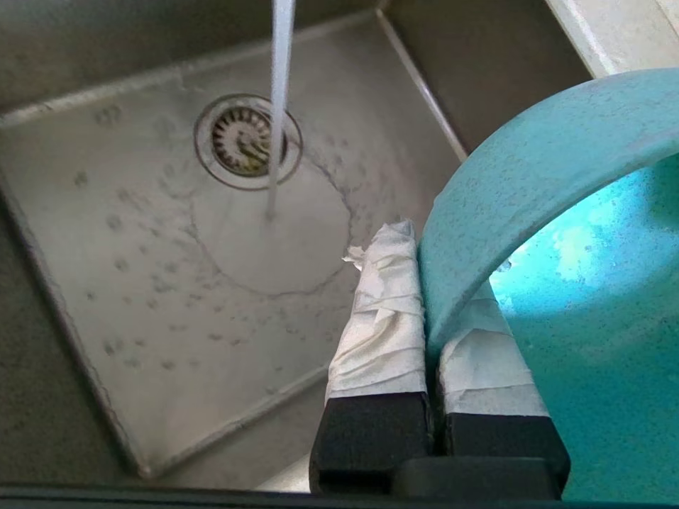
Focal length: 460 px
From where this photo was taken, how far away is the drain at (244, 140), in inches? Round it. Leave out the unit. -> 21
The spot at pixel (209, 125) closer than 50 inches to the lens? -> Yes
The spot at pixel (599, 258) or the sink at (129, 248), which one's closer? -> spot at pixel (599, 258)
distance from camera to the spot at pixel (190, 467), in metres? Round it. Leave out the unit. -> 0.42
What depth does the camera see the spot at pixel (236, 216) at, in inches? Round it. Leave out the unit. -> 20
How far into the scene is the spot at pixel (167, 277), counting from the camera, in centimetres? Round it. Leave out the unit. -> 47
